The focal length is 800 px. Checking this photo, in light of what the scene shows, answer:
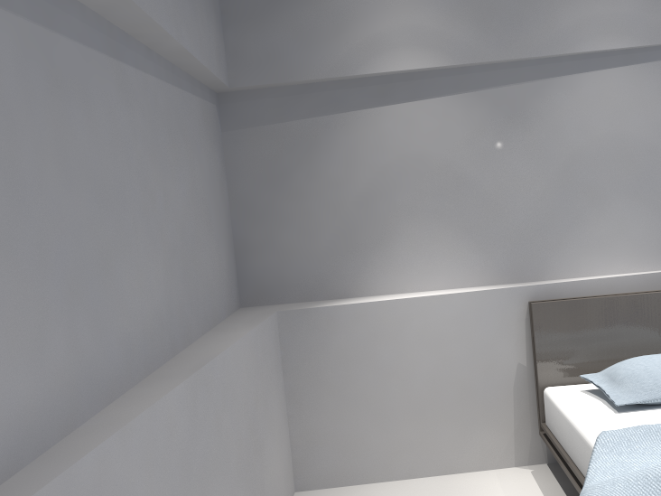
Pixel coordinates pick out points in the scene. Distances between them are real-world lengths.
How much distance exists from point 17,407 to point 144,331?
2.89ft

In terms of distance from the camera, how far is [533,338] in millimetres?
3887

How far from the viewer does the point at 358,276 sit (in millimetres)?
4093

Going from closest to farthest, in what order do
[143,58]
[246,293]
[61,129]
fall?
[61,129], [143,58], [246,293]

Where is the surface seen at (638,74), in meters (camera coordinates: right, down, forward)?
(1.51, -0.85, 3.95)

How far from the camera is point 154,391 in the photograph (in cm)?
226

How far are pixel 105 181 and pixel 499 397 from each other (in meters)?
2.38

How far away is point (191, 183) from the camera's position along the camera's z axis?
3348mm

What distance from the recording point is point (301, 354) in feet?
12.7

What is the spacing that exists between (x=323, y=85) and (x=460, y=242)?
3.43ft

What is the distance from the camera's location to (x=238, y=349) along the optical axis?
3.06 metres

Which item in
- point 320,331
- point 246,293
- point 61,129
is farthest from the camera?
point 246,293

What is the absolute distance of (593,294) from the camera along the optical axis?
3.92 metres

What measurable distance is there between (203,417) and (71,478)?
36.6 inches

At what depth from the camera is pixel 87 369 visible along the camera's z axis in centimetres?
202

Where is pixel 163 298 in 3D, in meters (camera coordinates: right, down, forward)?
(-0.58, 0.18, 2.77)

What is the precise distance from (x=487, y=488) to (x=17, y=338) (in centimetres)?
263

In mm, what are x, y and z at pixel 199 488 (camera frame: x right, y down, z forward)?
(-400, 731, 2415)

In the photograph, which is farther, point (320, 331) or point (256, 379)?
point (320, 331)

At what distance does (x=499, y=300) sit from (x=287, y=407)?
3.80 ft

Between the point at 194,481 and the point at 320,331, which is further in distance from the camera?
the point at 320,331

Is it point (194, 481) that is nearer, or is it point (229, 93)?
point (194, 481)

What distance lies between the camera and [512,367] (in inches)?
154
